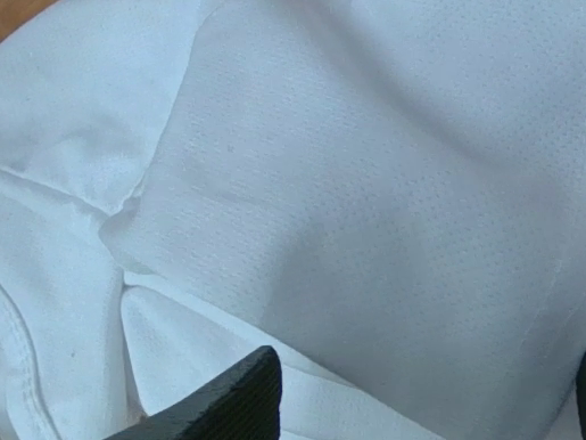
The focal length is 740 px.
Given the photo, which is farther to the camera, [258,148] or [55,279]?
[55,279]

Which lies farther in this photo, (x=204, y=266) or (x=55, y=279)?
(x=55, y=279)

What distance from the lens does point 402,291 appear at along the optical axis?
14.0 cm

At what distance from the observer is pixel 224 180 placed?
0.521ft

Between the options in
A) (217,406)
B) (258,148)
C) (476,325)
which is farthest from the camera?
(258,148)

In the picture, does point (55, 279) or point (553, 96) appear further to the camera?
point (55, 279)

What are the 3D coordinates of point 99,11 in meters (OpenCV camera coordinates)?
(-0.053, -0.059, 0.228)

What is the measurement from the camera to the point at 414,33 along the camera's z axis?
0.154 meters

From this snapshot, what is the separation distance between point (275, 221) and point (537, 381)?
60mm

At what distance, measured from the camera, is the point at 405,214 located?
0.140 metres

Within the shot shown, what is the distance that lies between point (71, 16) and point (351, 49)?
10.7 centimetres

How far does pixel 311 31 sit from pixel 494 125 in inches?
1.85

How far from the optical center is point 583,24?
0.440ft

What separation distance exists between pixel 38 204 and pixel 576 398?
0.169 m

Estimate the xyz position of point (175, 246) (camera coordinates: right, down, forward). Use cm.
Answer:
(-2.3, 0.6, 16.0)

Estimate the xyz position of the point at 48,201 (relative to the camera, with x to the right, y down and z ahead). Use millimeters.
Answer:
(-71, -5, 237)

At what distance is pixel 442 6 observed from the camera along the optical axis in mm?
151

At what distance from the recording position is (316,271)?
0.144 meters

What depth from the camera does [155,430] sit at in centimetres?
10.5

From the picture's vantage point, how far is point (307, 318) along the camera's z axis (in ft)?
0.476

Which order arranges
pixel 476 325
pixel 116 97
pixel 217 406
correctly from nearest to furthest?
pixel 217 406, pixel 476 325, pixel 116 97

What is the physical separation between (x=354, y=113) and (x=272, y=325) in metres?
0.045
